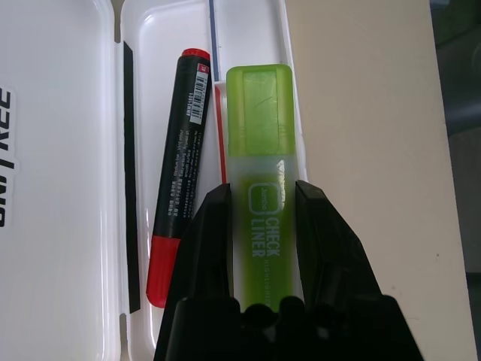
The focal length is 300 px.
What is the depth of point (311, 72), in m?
0.15
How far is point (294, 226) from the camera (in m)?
0.11
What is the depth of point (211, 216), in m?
0.09
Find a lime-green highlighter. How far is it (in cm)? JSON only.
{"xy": [260, 127], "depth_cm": 10.7}
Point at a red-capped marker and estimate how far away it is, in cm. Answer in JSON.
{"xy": [177, 173], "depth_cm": 13.9}
